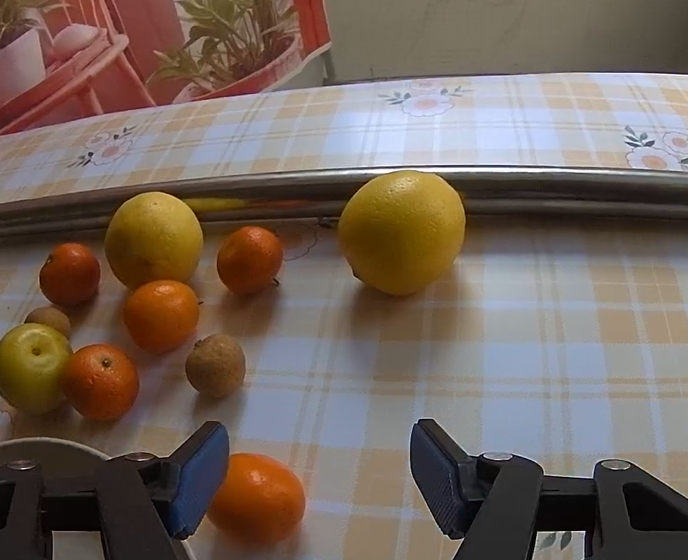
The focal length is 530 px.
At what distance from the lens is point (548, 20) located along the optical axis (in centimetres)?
119.1

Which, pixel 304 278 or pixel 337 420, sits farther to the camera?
pixel 304 278

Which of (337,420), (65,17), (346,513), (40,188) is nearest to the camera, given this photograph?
(346,513)

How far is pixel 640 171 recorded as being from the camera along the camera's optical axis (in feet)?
0.85

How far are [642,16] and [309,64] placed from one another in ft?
2.86

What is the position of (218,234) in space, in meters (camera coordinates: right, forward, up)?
(-0.076, 0.324, 0.028)

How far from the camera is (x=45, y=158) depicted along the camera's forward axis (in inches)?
18.07

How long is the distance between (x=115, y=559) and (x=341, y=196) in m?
0.25

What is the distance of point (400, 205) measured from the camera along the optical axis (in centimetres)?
24.0

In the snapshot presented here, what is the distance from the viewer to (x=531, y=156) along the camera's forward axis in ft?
1.07

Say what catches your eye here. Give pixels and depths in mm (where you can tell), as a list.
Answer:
- long steel pole [559, 193]: 271 mm
- green apple [29, 367]: 229 mm
- white plate [2, 456]
- orange [260, 497]: 179 mm

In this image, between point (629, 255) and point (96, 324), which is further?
point (96, 324)

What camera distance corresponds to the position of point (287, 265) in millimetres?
297

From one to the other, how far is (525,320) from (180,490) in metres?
0.19

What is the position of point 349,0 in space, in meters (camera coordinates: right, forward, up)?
(0.020, 1.217, 0.694)

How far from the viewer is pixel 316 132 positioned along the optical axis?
38.7 cm

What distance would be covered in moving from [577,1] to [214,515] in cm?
139.3

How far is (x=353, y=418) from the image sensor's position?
22.7 cm
